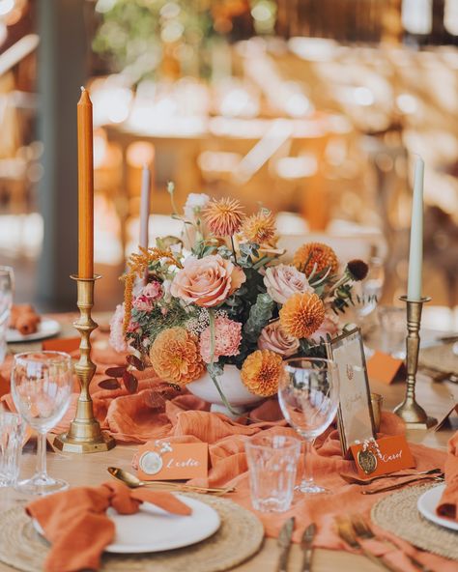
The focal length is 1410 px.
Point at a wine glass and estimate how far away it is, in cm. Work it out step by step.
Position in the image: (42, 406)
Edges: (41, 494), (42, 352)
Span in the image = √((42 - 41)² + (494 - 352)²) = 142 px
Physical span ≈ 17.4 cm
Depth = focal length · physical span / span in the image = 1410 · 17.4 / 142 = 172.8 cm
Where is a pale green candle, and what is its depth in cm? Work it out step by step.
Position in the image: (416, 236)
Edges: (415, 300), (418, 157)
Span in the image = √((418 - 415)² + (300 - 157)²) = 143 px
Physical span ≈ 21.3 cm
Depth = focal length · physical span / span in the image = 1410 · 21.3 / 143 = 210.0 cm
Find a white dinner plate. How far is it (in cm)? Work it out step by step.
Position in the image: (159, 528)
Edges: (40, 533), (219, 522)
Span in the image = √((219 - 40)² + (533 - 522)²) = 179 px
Physical span ≈ 20.2 cm
Depth = focal length · physical span / span in the image = 1410 · 20.2 / 179 = 159.1 cm
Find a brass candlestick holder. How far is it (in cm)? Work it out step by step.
Position in the image: (85, 371)
Edges: (83, 452), (85, 278)
Span in the image = √((85 - 83)² + (452 - 278)²) = 174 px
Physical span ≈ 24.0 cm
Depth = focal length · physical span / span in the image = 1410 · 24.0 / 174 = 194.5 cm
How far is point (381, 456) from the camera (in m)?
1.870
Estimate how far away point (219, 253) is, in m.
2.019
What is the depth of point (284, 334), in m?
1.973
